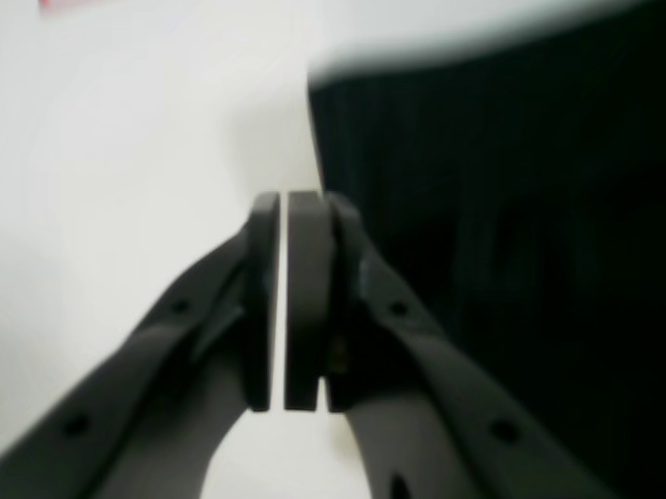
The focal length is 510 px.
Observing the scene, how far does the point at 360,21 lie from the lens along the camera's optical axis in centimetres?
26.1

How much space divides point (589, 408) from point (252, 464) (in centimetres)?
16.5

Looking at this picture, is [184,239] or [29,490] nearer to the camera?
[29,490]

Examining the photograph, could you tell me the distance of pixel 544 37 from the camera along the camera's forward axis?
0.236 meters

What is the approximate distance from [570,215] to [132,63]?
0.261m

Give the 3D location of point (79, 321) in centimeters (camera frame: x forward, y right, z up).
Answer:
(30.5, -15.9, -4.5)

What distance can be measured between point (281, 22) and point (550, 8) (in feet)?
0.430

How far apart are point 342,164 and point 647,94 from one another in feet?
0.436

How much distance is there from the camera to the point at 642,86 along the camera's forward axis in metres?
0.224

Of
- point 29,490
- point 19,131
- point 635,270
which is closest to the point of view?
point 29,490

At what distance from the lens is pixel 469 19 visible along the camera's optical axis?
0.807ft

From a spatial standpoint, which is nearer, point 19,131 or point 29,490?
point 29,490

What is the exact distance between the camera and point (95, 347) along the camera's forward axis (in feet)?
0.983

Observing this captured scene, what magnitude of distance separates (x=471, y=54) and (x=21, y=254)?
0.301 m

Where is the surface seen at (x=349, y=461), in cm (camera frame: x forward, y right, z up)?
(24.9, 0.8, -10.5)

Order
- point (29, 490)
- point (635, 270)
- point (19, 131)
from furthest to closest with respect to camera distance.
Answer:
point (19, 131) > point (635, 270) > point (29, 490)

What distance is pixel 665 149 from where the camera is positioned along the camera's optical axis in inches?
8.67

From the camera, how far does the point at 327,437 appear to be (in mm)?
253

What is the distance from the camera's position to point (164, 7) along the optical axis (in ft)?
1.000

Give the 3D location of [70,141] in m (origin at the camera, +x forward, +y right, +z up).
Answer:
(0.320, -0.171, 0.071)

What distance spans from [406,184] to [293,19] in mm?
111

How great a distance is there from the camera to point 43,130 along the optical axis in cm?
32.9
